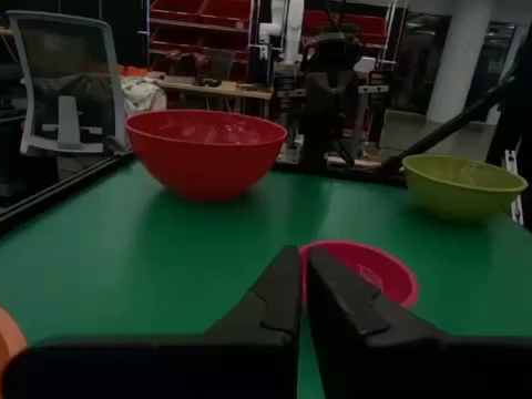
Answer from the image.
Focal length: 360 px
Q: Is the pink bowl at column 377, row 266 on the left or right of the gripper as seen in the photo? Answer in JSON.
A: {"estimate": "right"}
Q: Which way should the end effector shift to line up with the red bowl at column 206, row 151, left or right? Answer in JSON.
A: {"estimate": "left"}
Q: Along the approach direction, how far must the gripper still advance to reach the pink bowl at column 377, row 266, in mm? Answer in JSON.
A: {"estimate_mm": 236}
